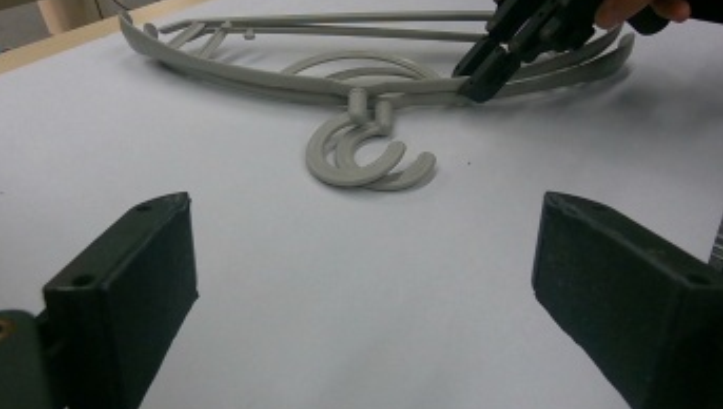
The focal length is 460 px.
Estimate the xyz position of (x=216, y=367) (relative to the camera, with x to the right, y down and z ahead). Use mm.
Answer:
(-62, 69, 193)

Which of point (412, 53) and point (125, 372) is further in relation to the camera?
point (412, 53)

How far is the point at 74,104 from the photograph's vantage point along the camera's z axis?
1.102 ft

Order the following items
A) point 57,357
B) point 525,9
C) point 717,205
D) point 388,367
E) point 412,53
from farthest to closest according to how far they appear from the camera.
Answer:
1. point 412,53
2. point 525,9
3. point 717,205
4. point 388,367
5. point 57,357

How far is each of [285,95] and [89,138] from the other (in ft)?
0.470

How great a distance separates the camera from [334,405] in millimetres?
186

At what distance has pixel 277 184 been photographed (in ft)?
0.920

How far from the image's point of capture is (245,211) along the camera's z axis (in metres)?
0.262

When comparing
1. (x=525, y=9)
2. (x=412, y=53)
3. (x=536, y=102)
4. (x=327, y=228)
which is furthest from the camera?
(x=412, y=53)

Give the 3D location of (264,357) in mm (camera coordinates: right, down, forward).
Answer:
(-42, 66, 198)

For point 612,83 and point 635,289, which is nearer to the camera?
point 635,289

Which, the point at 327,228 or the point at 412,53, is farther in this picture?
the point at 412,53

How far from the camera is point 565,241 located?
0.093 meters

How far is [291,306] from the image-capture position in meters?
0.218

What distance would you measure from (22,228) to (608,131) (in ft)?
1.262

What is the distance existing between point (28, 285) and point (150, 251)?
19.4cm

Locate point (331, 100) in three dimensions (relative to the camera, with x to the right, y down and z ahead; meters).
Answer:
(-0.023, -0.078, 0.340)

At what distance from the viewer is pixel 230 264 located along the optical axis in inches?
9.19

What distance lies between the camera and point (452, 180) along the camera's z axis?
0.291 m

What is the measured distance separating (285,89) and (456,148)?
0.441 ft

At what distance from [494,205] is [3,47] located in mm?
2221

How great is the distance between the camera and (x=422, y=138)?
12.70 inches
